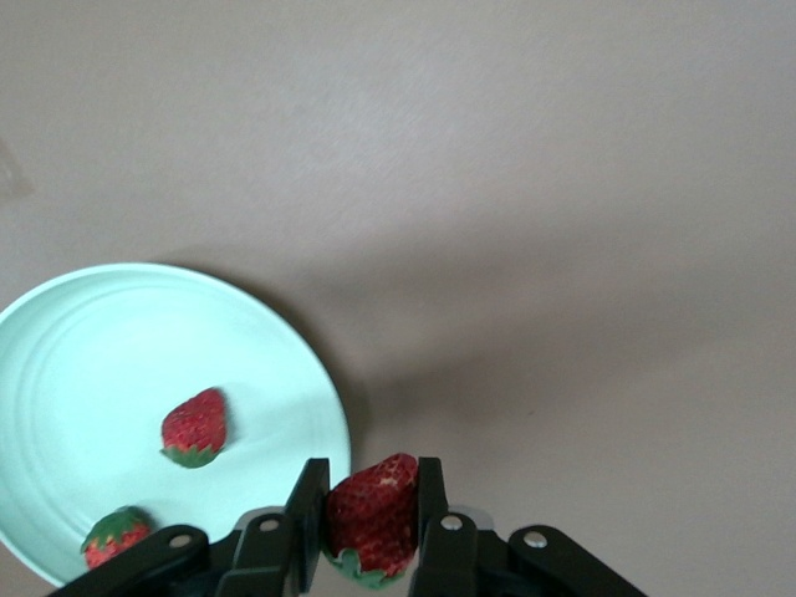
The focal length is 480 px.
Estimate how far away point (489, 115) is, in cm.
23.6
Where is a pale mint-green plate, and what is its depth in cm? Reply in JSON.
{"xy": [106, 345], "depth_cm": 25.3}
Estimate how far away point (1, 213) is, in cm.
24.6
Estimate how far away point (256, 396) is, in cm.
25.9
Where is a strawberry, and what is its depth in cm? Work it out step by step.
Pixel: (194, 428)
Endpoints: (194, 397), (194, 467)
Size in the image = 467 - 397 = 70 px
True size ≈ 3.5 cm
Depth = focal length * true size / size in the image = 480 * 3.5 / 70 = 24.0 cm
